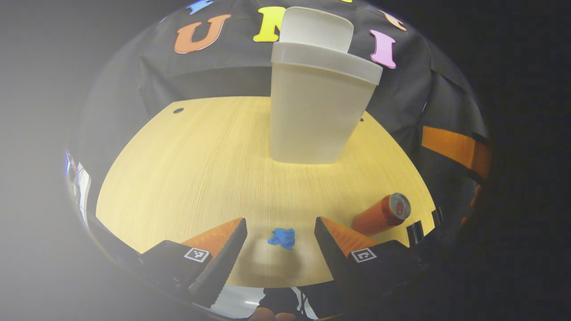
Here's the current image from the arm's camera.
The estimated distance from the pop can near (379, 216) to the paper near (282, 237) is 15.0 centimetres.
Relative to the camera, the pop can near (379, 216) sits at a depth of 15.6 centimetres.
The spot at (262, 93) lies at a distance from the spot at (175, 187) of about 56.7 centimetres.
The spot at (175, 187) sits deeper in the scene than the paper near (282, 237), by 3.1 centimetres.
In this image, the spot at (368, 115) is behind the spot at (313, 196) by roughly 36.1 centimetres.
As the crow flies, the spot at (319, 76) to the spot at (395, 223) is 25.4 centimetres.
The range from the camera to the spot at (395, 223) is 13.5 centimetres.
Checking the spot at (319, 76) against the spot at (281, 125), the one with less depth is the spot at (319, 76).
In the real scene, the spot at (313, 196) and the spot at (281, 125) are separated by 16.1 centimetres, point to point.
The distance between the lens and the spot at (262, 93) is 58.2 centimetres.
